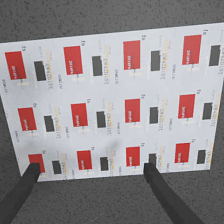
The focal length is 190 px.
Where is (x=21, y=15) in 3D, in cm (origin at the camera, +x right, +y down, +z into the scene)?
(-10.7, -11.4, 20.7)

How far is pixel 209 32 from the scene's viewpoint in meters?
0.24

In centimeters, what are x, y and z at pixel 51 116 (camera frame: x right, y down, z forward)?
(-8.6, 0.7, 25.2)

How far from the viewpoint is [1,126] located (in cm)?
24.9

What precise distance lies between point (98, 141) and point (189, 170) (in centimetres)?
15.4

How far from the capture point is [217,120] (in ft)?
0.93

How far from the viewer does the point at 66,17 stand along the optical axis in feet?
0.70

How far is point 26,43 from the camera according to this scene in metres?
0.22

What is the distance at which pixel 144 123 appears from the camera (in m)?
0.27

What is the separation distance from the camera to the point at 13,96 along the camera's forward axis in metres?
0.24

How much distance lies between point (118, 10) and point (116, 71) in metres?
0.07

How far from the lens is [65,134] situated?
264mm

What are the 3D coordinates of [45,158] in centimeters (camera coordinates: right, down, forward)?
(-10.2, 7.1, 27.3)

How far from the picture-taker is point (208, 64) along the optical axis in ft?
0.83
